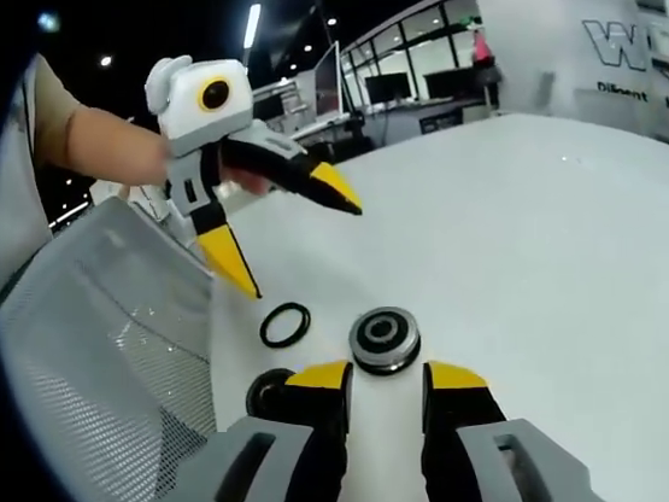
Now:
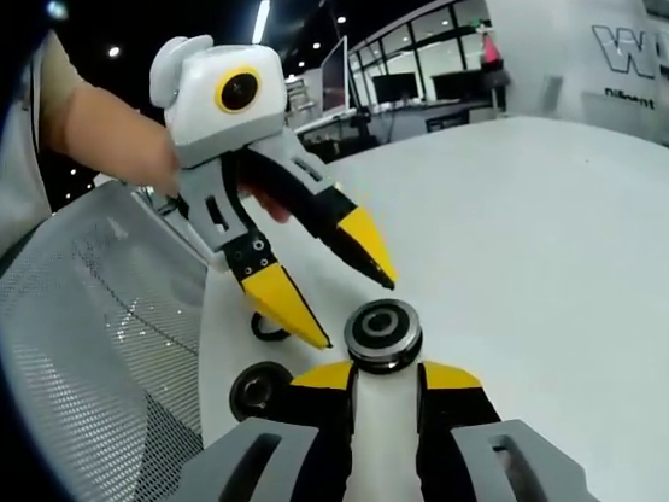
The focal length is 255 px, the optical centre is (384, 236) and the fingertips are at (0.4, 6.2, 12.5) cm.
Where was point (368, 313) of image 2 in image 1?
[370, 320]
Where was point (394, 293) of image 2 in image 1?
[393, 300]
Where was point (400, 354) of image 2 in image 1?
[401, 357]
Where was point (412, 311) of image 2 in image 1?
[411, 318]
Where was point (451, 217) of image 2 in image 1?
[446, 221]
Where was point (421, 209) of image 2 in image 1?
[416, 213]
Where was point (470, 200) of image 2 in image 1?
[465, 203]
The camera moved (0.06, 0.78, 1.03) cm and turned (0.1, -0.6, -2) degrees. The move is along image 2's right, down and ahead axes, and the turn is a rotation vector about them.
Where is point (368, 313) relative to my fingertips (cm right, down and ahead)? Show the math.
Same point in image 1: (370, 320)
Lens distortion: small
Corrected for the turn = (370, 320) rotated by (-0.1, 0.6, 2) degrees = (370, 320)
Shift in y = 320 - 313 = 7 px, too small to triangulate
Depth by eye: about 14.1 cm
Right of the camera = (x - centre x) * depth / focal length = (368 - 384) * 14.1 / 255 = -0.9 cm
Down from the camera = (y - centre y) * depth / focal length = (313 - 236) * 14.1 / 255 = 4.3 cm
Offset = (right, down, depth) - fingertips = (-0.9, 4.3, 14.1) - (0.4, 6.2, 12.5) = (-1.3, -1.9, 1.6) cm
Between the fingers? no
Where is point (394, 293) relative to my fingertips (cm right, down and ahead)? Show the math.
Same point in image 1: (393, 300)
Lens distortion: small
Corrected for the turn = (393, 300) rotated by (-0.1, 0.6, 2) degrees = (393, 301)
Shift in y = 301 - 293 = 8 px, too small to triangulate
Depth by eye: about 18.0 cm
Right of the camera = (x - centre x) * depth / focal length = (394 - 384) * 18.0 / 255 = 0.7 cm
Down from the camera = (y - centre y) * depth / focal length = (293 - 236) * 18.0 / 255 = 4.0 cm
Offset = (right, down, depth) - fingertips = (0.7, 4.0, 18.0) - (0.4, 6.2, 12.5) = (0.3, -2.2, 5.5) cm
Between the fingers? no
